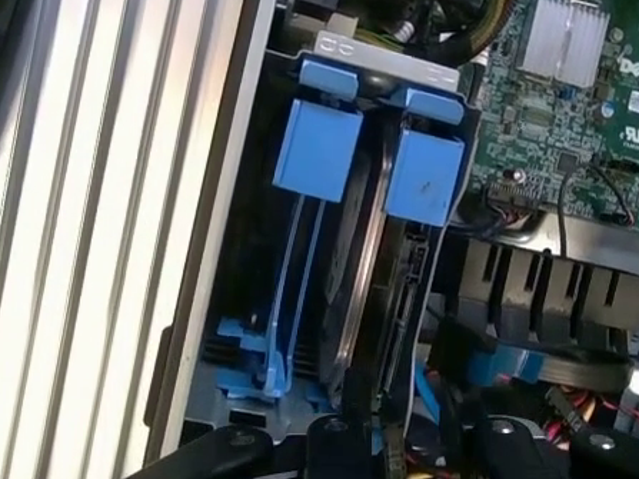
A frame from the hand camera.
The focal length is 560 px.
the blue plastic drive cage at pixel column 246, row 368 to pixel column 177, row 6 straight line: 8.1 inches
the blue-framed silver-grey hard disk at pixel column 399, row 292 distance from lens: 7.1 inches
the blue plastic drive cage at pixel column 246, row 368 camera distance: 8.3 inches
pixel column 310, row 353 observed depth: 8.7 inches
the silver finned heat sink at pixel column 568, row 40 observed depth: 11.6 inches
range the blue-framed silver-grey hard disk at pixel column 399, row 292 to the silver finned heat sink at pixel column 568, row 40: 8.1 inches
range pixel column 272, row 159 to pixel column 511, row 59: 7.6 inches
